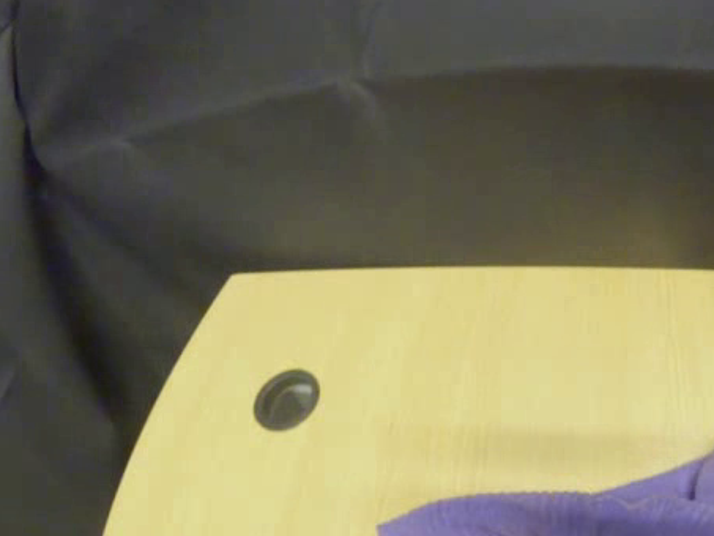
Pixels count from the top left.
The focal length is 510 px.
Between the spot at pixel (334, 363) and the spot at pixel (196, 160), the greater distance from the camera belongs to the spot at pixel (196, 160).
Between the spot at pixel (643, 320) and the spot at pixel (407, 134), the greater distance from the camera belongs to the spot at pixel (407, 134).
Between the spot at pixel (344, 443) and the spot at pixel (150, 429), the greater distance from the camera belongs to the spot at pixel (150, 429).
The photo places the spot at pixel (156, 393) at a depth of 977 mm.
